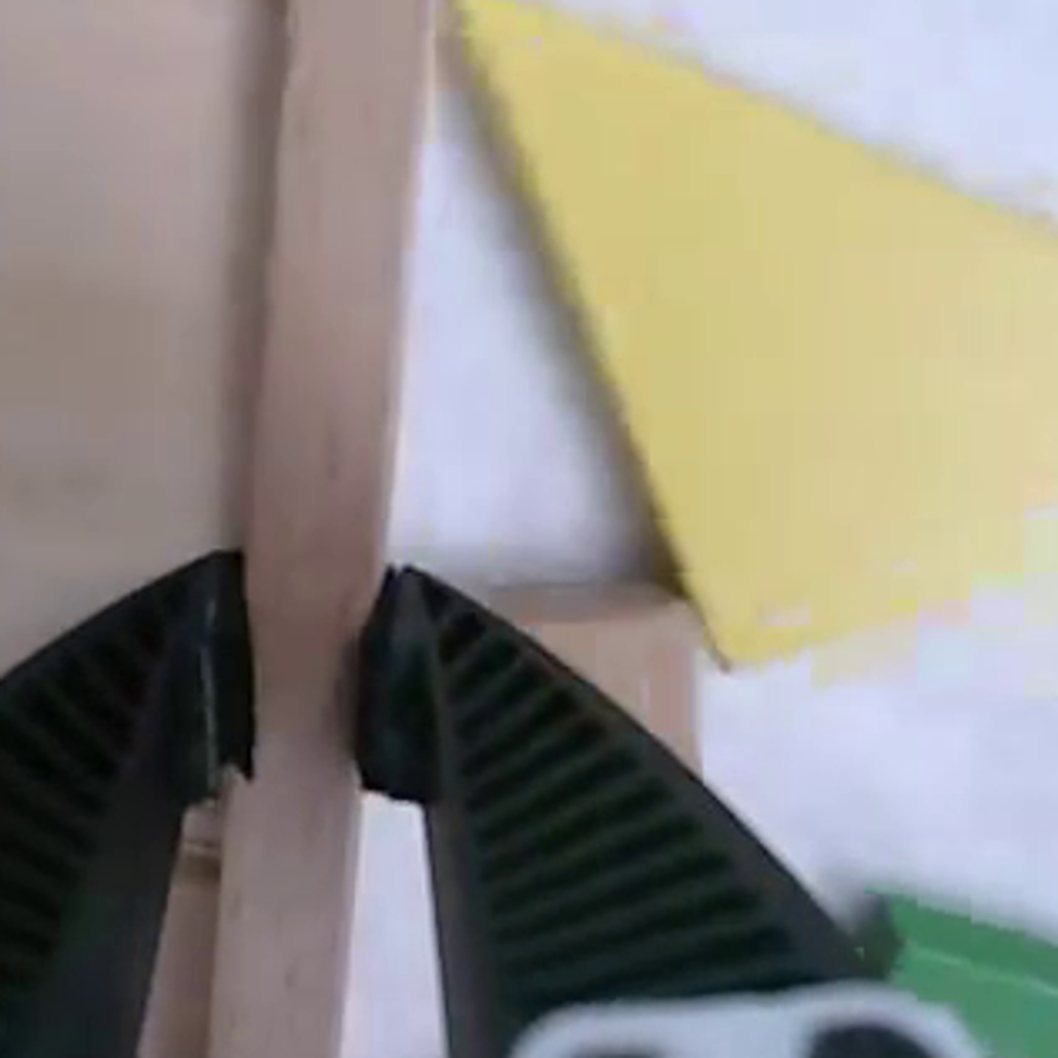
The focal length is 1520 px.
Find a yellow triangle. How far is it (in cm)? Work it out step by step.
Pixel: (832, 396)
Endpoints: (722, 656), (935, 176)
Size in pixels = √((935 - 722)² + (656 - 176)²) = 525 px
True size ≈ 4.5 cm
Distance from the camera = focal length · true size / size in pixels = 1520 · 4.5 / 525 = 13.0 cm
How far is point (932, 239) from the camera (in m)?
0.126
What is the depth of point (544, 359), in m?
0.137
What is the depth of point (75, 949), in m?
0.086
